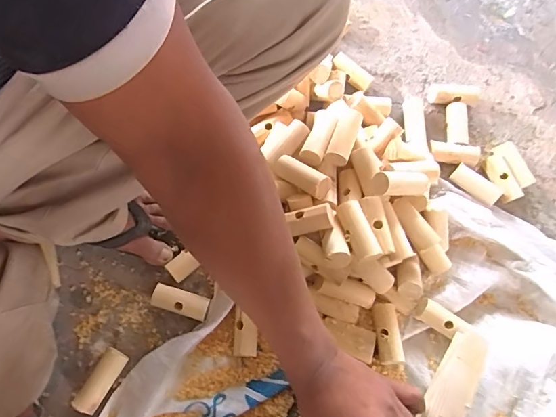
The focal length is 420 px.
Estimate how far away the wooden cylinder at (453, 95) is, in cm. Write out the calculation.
Endpoints: (426, 92), (480, 95)
Real size ≈ 9.1 cm
Size in the image = √((480 - 426)² + (95 - 92)²) = 54 px
Depth = focal length · real size / size in the image = 420 · 9.1 / 54 = 70.8 cm
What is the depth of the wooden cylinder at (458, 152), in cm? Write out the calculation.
Endpoints: (430, 151), (481, 157)
Real size ≈ 8.0 cm
Size in the image = √((481 - 430)² + (157 - 151)²) = 51 px
Depth = focal length · real size / size in the image = 420 · 8.0 / 51 = 65.9 cm
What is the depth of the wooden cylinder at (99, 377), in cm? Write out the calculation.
Endpoints: (120, 351), (79, 412)
Real size ≈ 9.1 cm
Size in the image = √((120 - 79)² + (412 - 351)²) = 73 px
Depth = focal length · real size / size in the image = 420 · 9.1 / 73 = 52.4 cm
